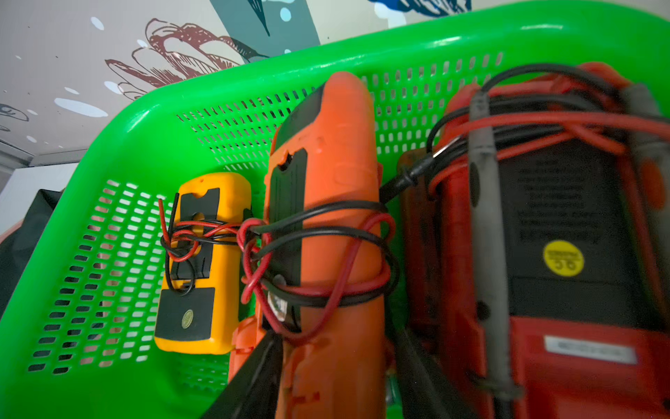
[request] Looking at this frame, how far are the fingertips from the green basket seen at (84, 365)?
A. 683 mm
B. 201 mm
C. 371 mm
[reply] B
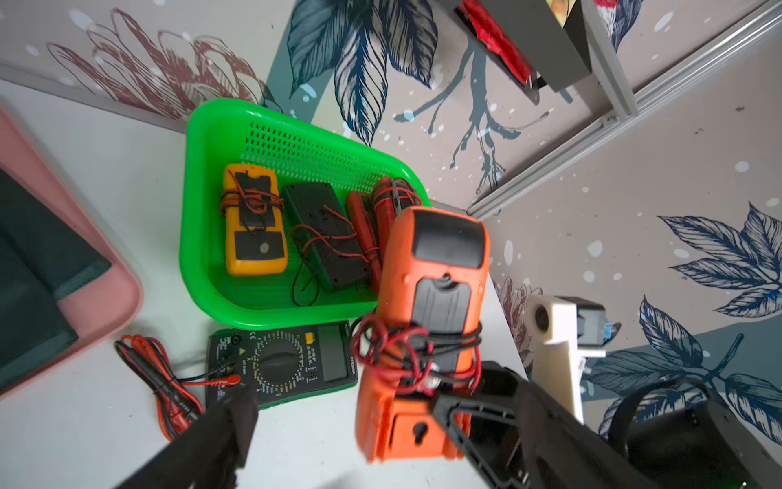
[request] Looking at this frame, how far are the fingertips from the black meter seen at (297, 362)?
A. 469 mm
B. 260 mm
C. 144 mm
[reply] B
